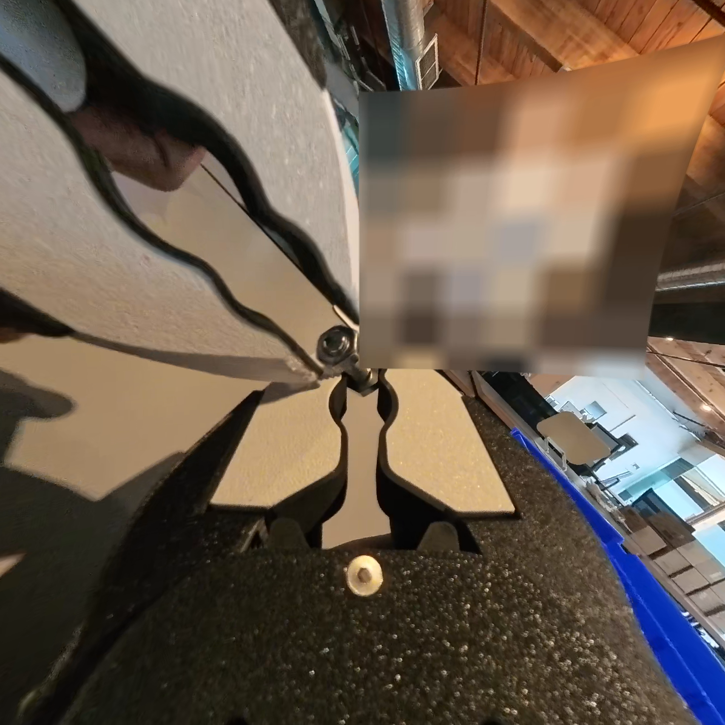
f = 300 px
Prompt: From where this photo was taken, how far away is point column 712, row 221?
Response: 119 inches.

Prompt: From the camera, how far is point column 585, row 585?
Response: 2 inches.

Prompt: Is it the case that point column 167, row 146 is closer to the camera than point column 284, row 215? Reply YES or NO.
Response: NO.

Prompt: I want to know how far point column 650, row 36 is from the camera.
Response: 94 inches.

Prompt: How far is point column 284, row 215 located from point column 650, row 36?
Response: 162 inches.

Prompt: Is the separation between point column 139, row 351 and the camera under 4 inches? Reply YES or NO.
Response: YES.

